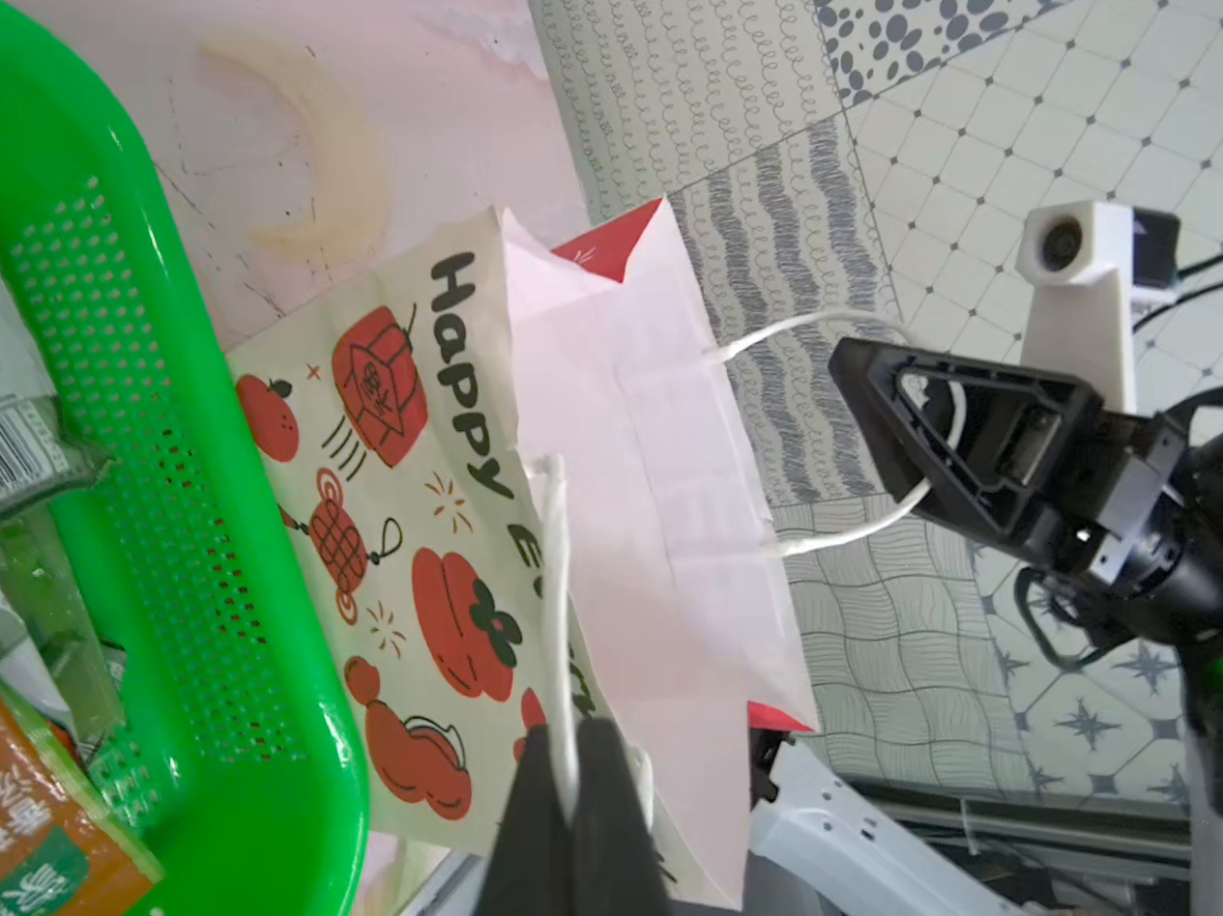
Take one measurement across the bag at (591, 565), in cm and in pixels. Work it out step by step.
Real size ~ 19.2 cm
Edge pixels: (331, 646), (767, 511)
Size in the image = sqrt((767 - 331)**2 + (646 - 511)**2) = 456 px
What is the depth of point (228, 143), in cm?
39.9
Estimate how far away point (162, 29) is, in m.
0.381
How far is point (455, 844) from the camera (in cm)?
25.8
